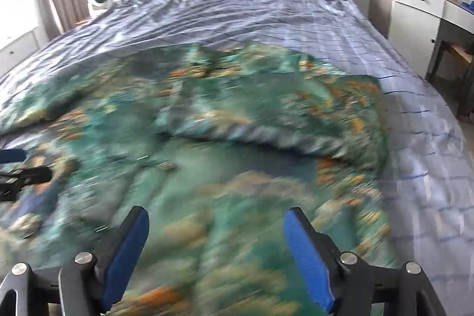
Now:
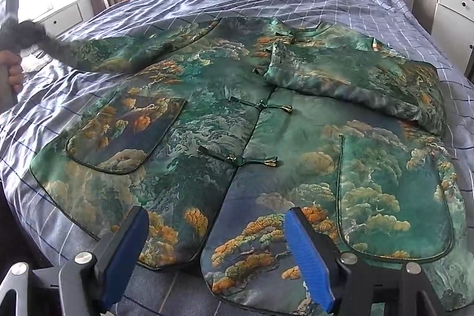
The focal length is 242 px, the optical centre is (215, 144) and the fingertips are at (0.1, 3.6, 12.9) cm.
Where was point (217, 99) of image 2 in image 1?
[105, 157]
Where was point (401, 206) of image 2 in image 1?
[290, 283]
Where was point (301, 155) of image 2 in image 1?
[164, 226]
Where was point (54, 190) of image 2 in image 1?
out of view
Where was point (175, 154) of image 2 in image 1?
[59, 221]
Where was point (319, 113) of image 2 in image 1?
[205, 166]
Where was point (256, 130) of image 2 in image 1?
[128, 195]
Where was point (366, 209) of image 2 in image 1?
[235, 291]
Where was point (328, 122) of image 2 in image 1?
[210, 179]
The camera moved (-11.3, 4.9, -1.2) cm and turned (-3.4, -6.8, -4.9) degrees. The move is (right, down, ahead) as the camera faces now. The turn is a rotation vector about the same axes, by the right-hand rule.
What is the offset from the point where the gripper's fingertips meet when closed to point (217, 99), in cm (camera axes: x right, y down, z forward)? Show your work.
In image 1: (105, 157)
Lens distortion: too large to triangulate
Depth by eye ≈ 32.1 cm
Right of the camera = (x - centre x) * depth / focal length = (217 - 215) * 32.1 / 242 = 0.3 cm
Down from the camera = (y - centre y) * depth / focal length = (99 - 144) * 32.1 / 242 = -6.0 cm
Offset = (right, down, depth) - fingertips = (0.3, -6.0, 32.1) - (0.1, 3.6, 12.9) = (0.2, -9.6, 19.2) cm
Between the fingers? no
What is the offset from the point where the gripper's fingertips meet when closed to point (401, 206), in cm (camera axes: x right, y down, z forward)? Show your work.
In image 1: (290, 283)
Lens distortion: too large to triangulate
Depth by eye ≈ 17.6 cm
Right of the camera ≈ 18.0 cm
Down from the camera ≈ 6.0 cm
Offset = (right, down, depth) - fingertips = (18.0, 6.0, 17.6) - (0.1, 3.6, 12.9) = (17.9, 2.4, 4.7) cm
Between the fingers? no
